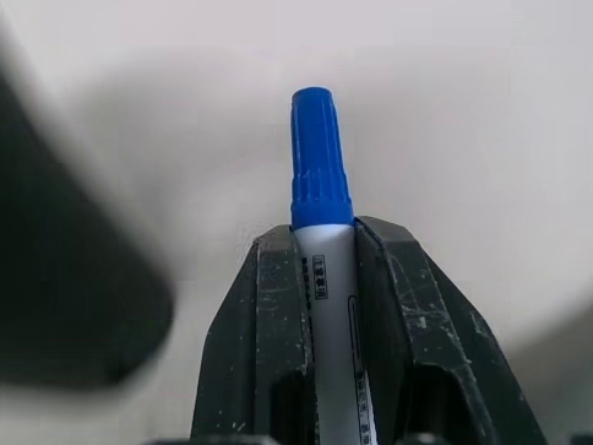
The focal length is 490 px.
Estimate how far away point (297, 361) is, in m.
0.061
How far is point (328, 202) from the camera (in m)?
0.097
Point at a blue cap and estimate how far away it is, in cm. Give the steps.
Location: (319, 158)
Opposite edges: (293, 159), (342, 155)
Apparent size = √((342 - 293)² + (159 - 155)²) = 49 px
Physical size ≈ 1.0 cm
Depth = focal length · physical size / apparent size = 490 · 1.0 / 49 = 10.0 cm
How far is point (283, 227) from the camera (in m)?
0.101
